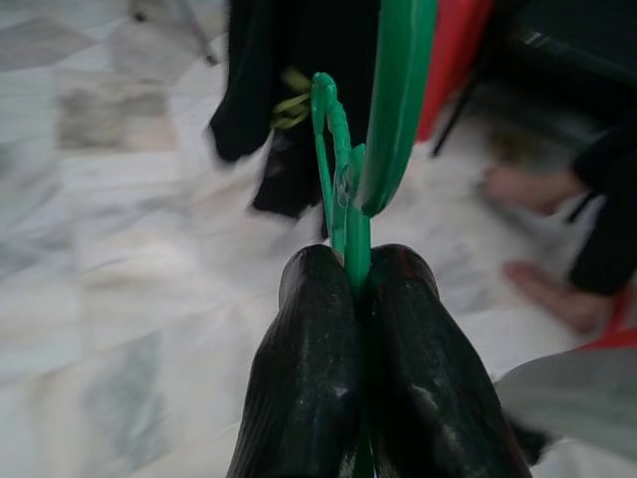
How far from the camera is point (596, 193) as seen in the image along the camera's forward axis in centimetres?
87.1

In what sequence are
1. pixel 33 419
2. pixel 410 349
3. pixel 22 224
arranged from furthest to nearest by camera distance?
pixel 22 224 → pixel 33 419 → pixel 410 349

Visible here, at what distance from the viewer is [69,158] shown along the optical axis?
3.485ft

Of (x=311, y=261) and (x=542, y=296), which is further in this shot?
(x=542, y=296)

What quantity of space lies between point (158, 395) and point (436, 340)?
0.879 m

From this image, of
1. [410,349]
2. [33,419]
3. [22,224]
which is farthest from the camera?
[22,224]

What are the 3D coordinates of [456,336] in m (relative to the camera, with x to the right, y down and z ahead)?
(0.021, 0.016, 0.064)

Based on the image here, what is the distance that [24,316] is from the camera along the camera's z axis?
0.854 meters

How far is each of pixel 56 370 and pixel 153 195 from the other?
44.8 centimetres

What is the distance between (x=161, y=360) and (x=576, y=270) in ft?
2.981

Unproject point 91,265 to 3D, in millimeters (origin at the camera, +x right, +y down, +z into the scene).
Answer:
(-535, 66, 913)

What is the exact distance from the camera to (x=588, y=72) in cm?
89.4

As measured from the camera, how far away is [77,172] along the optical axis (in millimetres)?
1041

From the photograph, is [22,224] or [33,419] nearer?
[33,419]

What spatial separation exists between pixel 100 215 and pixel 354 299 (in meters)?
1.061

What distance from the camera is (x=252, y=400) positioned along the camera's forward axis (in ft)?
0.202

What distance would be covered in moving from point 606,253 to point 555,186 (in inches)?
7.64

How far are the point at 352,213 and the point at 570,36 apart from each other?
1.046 metres

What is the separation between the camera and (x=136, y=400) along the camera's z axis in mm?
800

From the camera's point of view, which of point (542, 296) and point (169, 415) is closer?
point (169, 415)

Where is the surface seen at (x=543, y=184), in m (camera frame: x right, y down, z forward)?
(0.532, -0.126, 0.971)

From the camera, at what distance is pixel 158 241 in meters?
0.955

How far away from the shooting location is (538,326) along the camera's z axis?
965 mm
